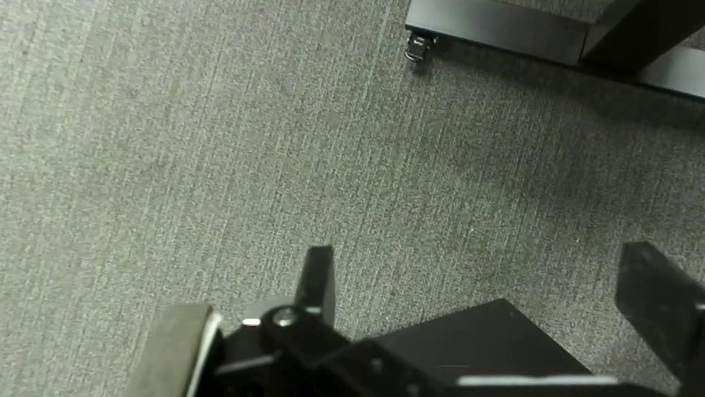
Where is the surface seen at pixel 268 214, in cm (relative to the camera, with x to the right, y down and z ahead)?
(-14.8, 2.9, 93.6)

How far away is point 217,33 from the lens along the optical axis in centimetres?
96.3

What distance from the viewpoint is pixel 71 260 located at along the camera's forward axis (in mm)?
989

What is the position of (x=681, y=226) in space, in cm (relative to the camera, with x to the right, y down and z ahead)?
(53.1, 4.6, 81.7)

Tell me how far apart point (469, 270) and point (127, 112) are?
26.42 inches

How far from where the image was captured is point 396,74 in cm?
91.1

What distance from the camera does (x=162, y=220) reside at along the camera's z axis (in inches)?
38.02

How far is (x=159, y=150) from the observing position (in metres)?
0.971

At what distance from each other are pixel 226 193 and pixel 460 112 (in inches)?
17.10

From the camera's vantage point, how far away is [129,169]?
38.50 inches

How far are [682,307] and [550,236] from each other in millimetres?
771

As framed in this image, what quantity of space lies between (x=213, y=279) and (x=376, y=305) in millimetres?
295

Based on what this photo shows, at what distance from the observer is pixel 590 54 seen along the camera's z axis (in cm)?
74.0

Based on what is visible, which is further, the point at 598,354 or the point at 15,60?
the point at 15,60

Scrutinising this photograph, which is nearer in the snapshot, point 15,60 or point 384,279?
point 384,279

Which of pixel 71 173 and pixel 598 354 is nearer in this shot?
pixel 598 354

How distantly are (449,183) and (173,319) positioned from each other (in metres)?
0.800

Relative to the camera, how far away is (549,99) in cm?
86.3

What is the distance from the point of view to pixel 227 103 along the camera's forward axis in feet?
3.135

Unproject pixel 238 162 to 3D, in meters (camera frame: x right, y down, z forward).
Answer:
(-0.201, -0.064, 0.948)

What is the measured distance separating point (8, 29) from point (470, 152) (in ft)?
2.876
